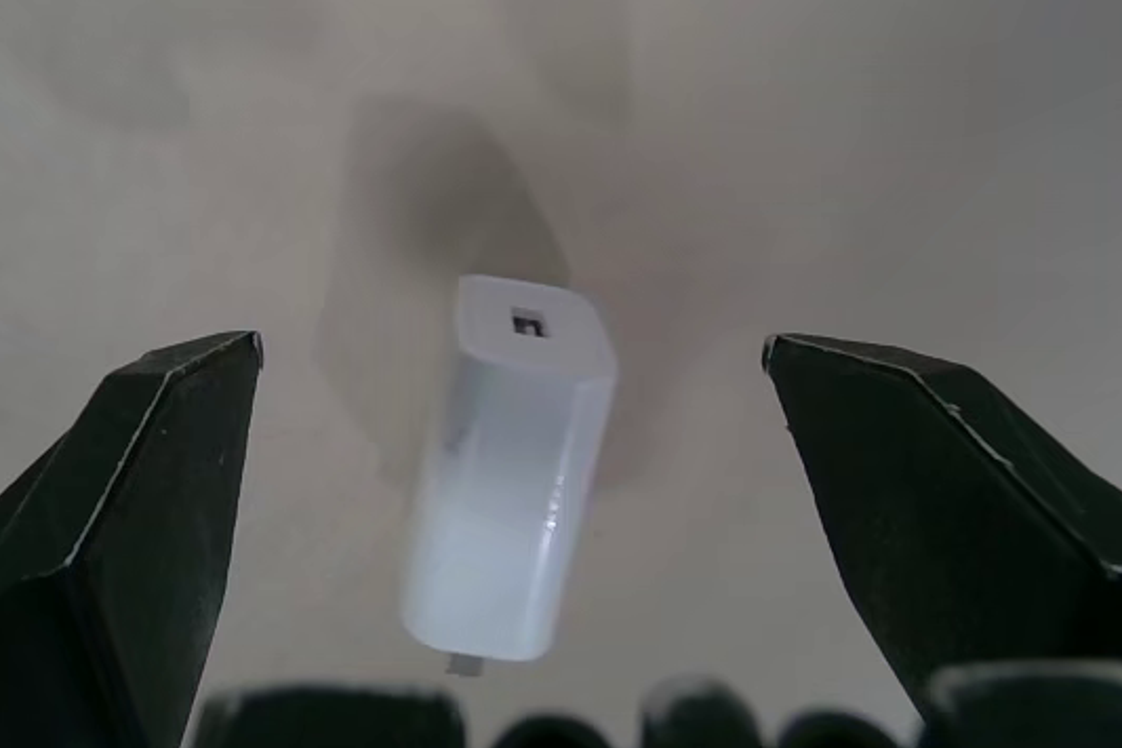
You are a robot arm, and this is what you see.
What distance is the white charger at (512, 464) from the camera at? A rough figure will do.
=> around 12 cm
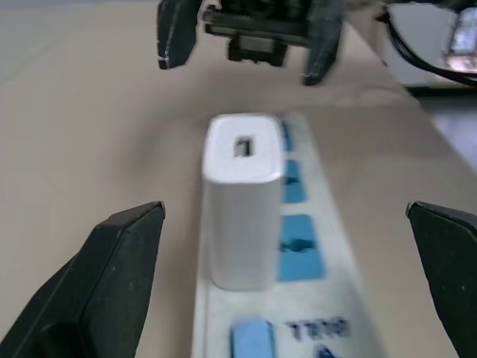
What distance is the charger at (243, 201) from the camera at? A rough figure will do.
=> around 11 cm
